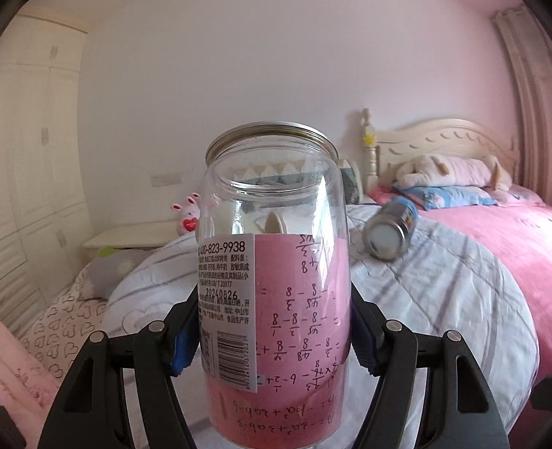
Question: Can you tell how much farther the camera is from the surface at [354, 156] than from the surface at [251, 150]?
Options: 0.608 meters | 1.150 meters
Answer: 1.150 meters

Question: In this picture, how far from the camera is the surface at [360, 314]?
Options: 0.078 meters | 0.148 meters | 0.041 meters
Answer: 0.078 meters

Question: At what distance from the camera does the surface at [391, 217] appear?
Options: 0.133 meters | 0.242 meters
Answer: 0.242 meters

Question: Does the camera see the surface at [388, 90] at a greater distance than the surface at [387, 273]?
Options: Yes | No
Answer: Yes

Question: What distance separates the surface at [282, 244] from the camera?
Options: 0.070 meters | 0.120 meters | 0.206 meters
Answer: 0.070 meters

